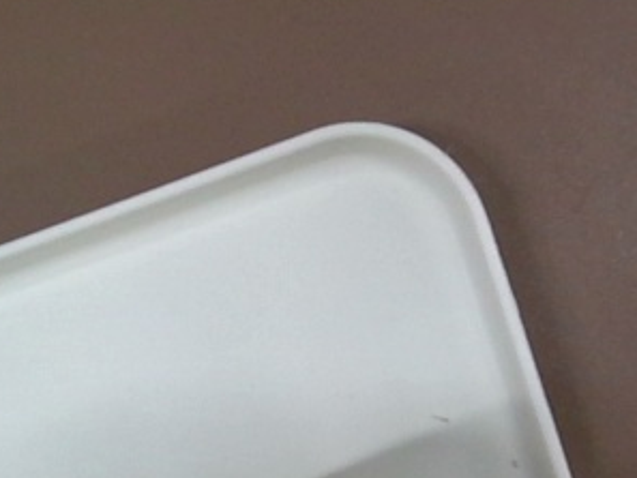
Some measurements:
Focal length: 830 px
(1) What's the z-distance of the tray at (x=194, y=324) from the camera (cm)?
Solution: 22.7
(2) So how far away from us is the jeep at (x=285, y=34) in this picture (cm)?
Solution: no jeep in view
